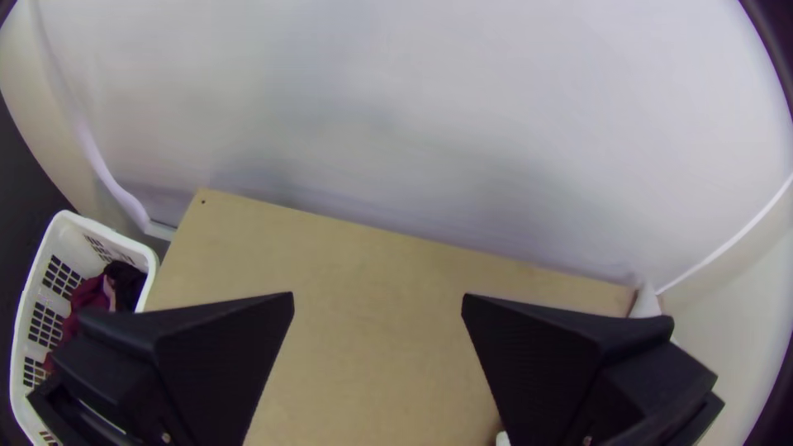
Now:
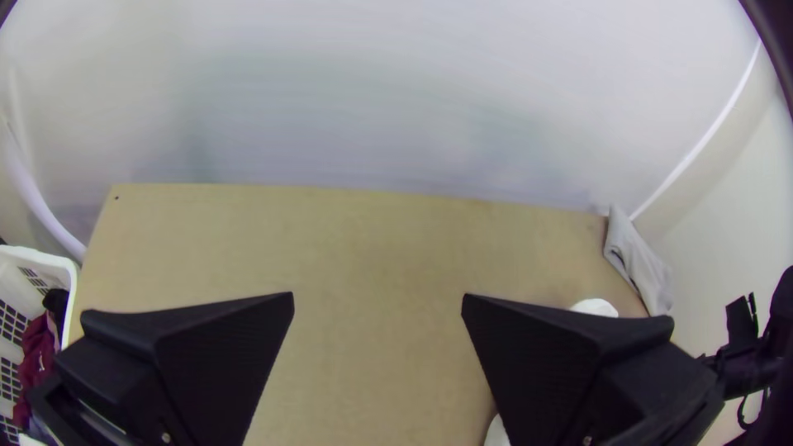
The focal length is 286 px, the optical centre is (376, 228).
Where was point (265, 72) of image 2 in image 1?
[363, 124]
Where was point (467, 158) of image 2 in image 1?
[526, 222]
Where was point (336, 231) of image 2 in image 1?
[403, 276]
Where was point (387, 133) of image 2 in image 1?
[460, 192]
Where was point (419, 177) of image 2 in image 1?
[480, 230]
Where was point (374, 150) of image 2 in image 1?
[446, 203]
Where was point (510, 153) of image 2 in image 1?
[564, 223]
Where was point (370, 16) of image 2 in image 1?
[466, 96]
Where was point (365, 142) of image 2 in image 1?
[440, 196]
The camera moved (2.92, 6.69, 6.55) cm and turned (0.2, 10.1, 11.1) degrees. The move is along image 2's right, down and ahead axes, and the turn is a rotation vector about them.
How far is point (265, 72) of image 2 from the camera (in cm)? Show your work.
Match in image 1: (363, 124)
Lens distortion: too large to triangulate
Depth ≈ 30.3 cm
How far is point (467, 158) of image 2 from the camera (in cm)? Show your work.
Match in image 1: (526, 222)
Lens distortion: too large to triangulate
Depth ≈ 47.7 cm
